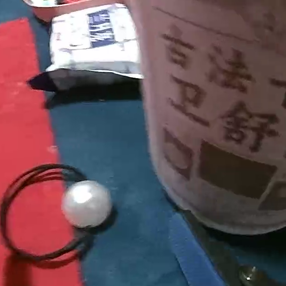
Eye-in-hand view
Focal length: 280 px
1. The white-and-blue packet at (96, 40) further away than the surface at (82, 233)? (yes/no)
Yes.
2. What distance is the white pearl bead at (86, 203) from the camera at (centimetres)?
13.8 cm.
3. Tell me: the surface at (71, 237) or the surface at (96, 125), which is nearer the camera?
The surface at (71, 237).
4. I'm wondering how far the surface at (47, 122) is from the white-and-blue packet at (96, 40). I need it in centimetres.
7.7 cm.
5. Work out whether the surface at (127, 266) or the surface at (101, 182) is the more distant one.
The surface at (101, 182).
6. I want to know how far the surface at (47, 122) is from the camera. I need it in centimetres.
19.5 cm.
